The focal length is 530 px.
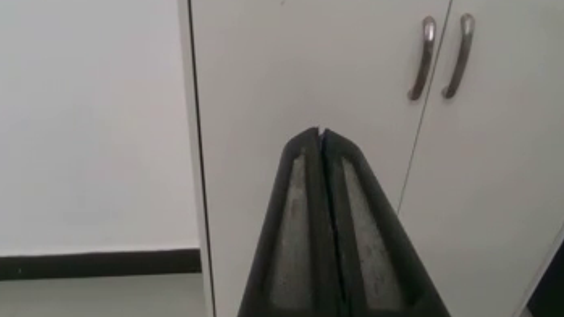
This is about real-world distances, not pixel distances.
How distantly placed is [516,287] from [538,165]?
0.282m

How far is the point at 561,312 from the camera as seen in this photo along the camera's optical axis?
3.472 feet

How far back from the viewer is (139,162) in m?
1.003

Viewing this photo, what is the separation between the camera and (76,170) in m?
0.998

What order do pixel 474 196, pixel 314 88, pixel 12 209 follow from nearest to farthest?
pixel 314 88
pixel 474 196
pixel 12 209

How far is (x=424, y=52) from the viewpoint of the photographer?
1.813ft

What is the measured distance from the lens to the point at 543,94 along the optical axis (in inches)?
24.68

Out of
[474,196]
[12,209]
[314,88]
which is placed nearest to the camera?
[314,88]

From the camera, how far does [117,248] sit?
45.11 inches

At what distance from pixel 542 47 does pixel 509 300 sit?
1.657 ft

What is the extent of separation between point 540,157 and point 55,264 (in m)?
0.987

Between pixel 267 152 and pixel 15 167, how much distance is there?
1.988 ft

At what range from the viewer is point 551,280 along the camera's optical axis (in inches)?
42.63

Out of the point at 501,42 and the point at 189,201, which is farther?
the point at 189,201

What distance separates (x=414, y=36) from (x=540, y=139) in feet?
0.827

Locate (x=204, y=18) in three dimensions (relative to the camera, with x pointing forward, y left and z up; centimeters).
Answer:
(49.5, 7.3, 13.2)

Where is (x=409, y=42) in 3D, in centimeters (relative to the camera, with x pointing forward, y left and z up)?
(55.4, -13.4, 12.2)

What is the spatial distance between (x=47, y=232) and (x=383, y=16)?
87.5 cm

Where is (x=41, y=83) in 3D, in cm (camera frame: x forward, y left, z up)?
(87.3, 40.4, 12.6)

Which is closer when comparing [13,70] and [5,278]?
[13,70]

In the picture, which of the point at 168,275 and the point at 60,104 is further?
the point at 168,275

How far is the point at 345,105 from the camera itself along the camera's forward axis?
23.37 inches

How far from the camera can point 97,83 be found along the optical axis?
2.894ft
